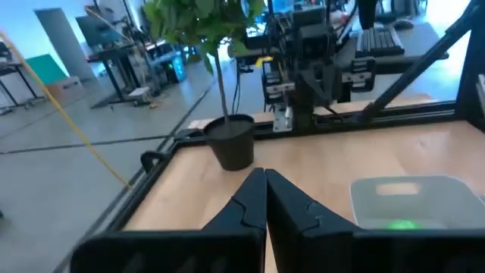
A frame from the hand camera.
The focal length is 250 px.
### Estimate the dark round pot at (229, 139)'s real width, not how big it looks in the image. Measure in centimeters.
10.0 centimeters

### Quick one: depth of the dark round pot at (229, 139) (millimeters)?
516 millimeters

